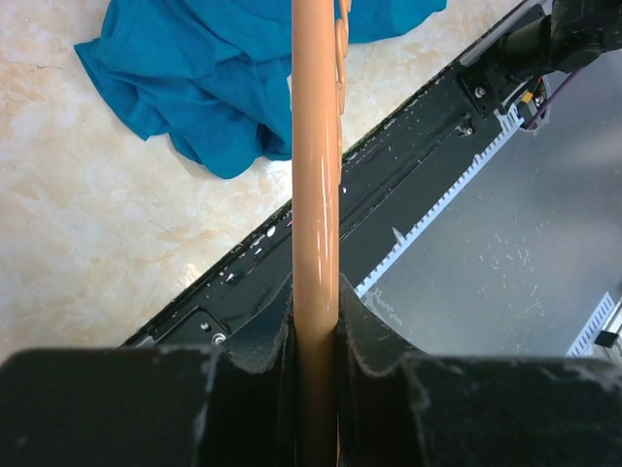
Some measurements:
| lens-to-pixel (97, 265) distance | 32.0 centimetres. |
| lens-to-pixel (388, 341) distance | 8.3 centimetres. |
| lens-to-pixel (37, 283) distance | 30.2 centimetres. |
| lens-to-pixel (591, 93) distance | 60.9 centimetres. |
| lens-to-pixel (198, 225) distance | 35.5 centimetres. |
